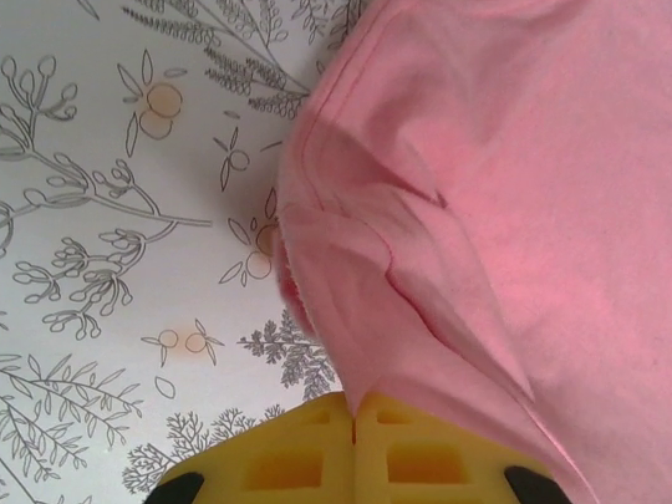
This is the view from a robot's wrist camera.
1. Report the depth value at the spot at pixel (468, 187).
20.1 cm
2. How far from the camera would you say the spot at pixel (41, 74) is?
13.8 cm
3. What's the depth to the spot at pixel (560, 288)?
23.0 cm
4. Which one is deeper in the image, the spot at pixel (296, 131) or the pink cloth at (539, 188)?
the pink cloth at (539, 188)
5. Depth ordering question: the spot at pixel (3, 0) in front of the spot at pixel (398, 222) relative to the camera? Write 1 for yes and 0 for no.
1
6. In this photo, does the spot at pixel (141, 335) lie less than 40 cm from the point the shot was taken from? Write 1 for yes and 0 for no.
1
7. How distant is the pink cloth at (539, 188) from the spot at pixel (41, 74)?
19.5 cm
